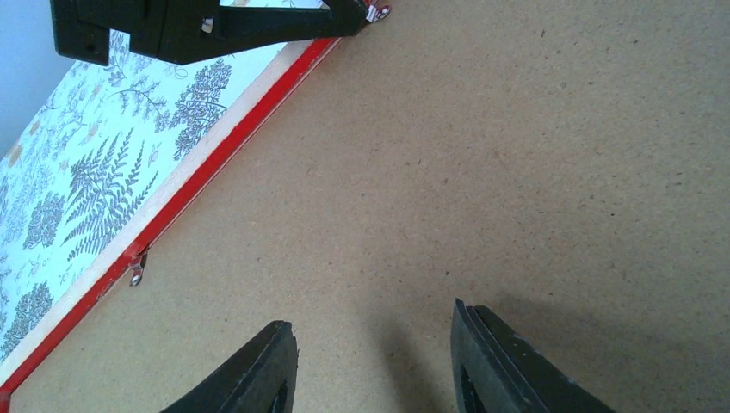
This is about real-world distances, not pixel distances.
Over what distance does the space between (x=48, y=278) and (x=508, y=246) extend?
31.6 cm

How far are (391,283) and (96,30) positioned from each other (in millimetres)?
120

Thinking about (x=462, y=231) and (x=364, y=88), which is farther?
(x=364, y=88)

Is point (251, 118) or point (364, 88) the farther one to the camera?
point (251, 118)

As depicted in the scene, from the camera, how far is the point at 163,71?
288mm

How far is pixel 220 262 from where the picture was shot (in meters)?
0.180

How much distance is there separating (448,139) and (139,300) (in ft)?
0.632

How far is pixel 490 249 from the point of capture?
0.380 feet

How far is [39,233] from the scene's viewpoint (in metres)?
0.303

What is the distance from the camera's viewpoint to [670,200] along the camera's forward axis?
0.095 m

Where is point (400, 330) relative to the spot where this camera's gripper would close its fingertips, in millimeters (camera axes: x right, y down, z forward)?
(9, 6, 28)

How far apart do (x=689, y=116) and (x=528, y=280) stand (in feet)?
0.200

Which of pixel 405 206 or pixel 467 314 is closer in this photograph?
pixel 467 314

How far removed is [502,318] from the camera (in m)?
0.109

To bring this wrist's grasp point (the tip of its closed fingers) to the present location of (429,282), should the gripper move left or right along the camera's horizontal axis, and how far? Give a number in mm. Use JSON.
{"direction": "right", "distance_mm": 19}

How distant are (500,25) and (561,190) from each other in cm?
6.9

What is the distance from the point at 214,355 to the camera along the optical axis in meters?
0.165

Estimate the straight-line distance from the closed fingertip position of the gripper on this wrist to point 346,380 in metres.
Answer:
0.043

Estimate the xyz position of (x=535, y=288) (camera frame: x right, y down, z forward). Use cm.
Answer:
(4.9, 2.3, 10.7)

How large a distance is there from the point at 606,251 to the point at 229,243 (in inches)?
6.11

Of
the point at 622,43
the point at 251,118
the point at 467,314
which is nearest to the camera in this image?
the point at 467,314

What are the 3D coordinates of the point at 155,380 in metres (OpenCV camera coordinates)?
(-0.104, 0.084, 0.180)

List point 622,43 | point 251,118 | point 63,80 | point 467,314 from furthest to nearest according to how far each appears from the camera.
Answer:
point 63,80 → point 251,118 → point 622,43 → point 467,314

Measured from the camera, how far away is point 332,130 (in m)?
0.167

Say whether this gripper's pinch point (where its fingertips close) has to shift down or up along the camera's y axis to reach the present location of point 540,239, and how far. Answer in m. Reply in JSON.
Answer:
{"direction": "up", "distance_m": 0.025}

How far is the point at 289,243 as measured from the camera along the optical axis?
160 millimetres

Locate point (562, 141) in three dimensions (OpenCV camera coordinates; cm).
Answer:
(6.0, -2.1, 11.3)
